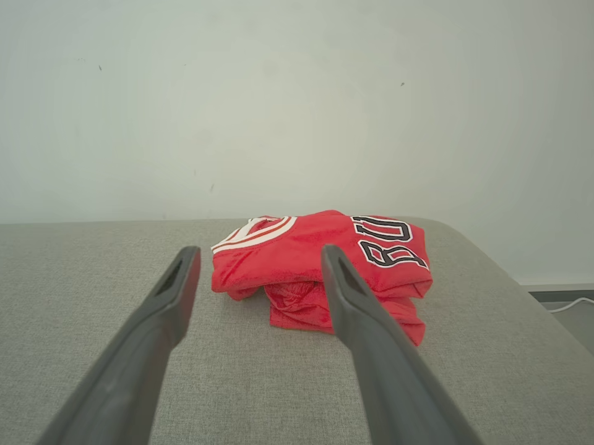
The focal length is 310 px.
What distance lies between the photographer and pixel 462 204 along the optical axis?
28.67 inches

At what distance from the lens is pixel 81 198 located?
633 mm

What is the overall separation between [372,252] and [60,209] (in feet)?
2.31

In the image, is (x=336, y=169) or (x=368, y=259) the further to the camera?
(x=336, y=169)

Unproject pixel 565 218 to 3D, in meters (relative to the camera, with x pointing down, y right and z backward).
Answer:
(-0.010, 0.649, -0.774)

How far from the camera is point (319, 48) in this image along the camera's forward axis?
55.0 cm

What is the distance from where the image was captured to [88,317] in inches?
11.06

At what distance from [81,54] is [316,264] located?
0.59 meters

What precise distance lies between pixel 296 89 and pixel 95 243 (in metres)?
0.44

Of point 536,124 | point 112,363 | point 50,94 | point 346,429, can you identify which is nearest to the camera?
point 112,363

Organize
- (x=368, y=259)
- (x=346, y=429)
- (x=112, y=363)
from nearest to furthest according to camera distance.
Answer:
(x=112, y=363) → (x=346, y=429) → (x=368, y=259)

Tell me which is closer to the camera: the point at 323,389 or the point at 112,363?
the point at 112,363

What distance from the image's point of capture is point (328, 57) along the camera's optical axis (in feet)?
1.83

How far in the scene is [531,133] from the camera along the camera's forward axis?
66.7 centimetres

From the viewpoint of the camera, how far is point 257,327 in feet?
0.93

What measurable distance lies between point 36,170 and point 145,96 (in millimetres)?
305

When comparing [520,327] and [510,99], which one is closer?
[520,327]

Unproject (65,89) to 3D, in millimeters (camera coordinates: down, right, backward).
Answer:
(-258, -445, -533)

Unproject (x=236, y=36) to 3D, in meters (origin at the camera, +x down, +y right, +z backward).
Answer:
(-0.332, -0.108, -0.527)

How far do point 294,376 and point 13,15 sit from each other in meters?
0.74

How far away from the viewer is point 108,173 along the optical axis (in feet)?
2.02

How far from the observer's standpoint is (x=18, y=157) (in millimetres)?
580

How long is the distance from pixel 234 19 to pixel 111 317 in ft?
1.68
